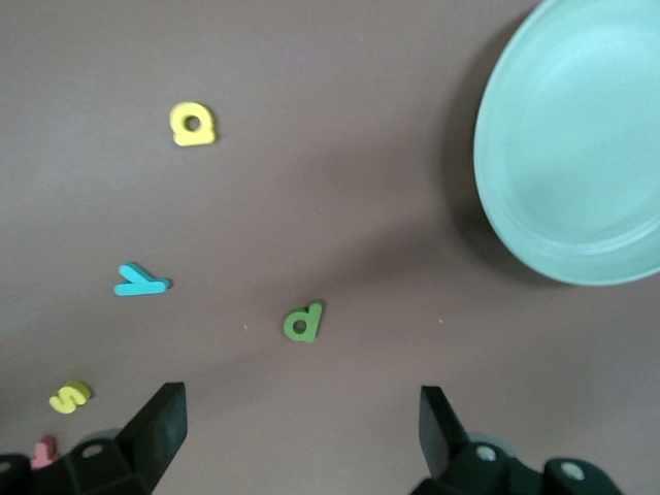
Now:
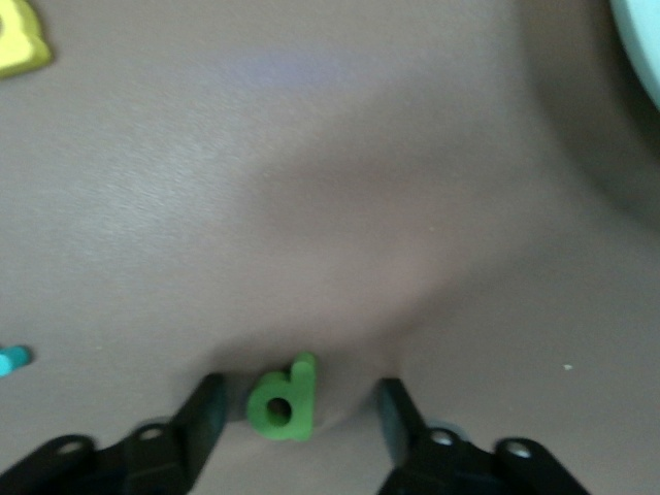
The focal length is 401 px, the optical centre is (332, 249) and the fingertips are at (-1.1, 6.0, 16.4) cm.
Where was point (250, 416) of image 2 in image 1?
[285, 326]
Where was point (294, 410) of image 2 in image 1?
[307, 327]
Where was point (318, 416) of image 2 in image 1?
[319, 331]
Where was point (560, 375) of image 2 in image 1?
[436, 326]
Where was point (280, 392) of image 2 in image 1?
[302, 317]
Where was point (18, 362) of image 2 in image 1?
[166, 286]
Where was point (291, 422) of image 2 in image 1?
[305, 332]
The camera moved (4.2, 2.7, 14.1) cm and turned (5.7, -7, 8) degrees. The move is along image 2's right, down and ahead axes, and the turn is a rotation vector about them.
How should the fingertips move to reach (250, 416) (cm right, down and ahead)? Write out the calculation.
Match in image 1: (285, 326)
Lens distortion: small
Without the rotation = (285, 326) rotated by (-5.7, 7, -8) degrees = (348, 370)
Parallax in x = 348 - 250 = 98 px
Pixels from centre = 348 - 332 = 16 px
Depth = (focal length · move right - pixels from centre · move ahead) / parallax = (401 · 4.2 - 16 · 14.1) / 98 = (1684.2 - 225.6) / 98 = 1458.6 / 98 = 14.9 cm
Right of the camera = (x - centre x) · depth / focal length = (250 - 332) · 14.9 / 401 = -3.0 cm
Down from the camera = (y - centre y) · depth / focal length = (416 - 249) · 14.9 / 401 = 6.2 cm
Offset = (right, down, depth) - fingertips = (-3.0, 6.2, 14.9) - (-1.1, 6.0, 16.4) = (-1.9, 0.2, -1.5) cm
Between the fingers? maybe
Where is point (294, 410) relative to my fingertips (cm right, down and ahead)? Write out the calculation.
Match in image 1: (307, 327)
Lens distortion: small
Without the rotation = (307, 327) rotated by (-5.7, 7, -8) degrees = (370, 369)
Parallax in x = 370 - 294 = 76 px
Pixels from centre = 370 - 332 = 38 px
Depth = (focal length · move right - pixels from centre · move ahead) / parallax = (401 · 4.2 - 38 · 14.1) / 76 = (1684.2 - 535.8) / 76 = 1148.4 / 76 = 15.1 cm
Right of the camera = (x - centre x) · depth / focal length = (294 - 332) · 15.1 / 401 = -1.4 cm
Down from the camera = (y - centre y) · depth / focal length = (410 - 249) · 15.1 / 401 = 6.1 cm
Offset = (right, down, depth) - fingertips = (-1.4, 6.1, 15.1) - (-1.1, 6.0, 16.4) = (-0.3, 0.1, -1.3) cm
Between the fingers? yes
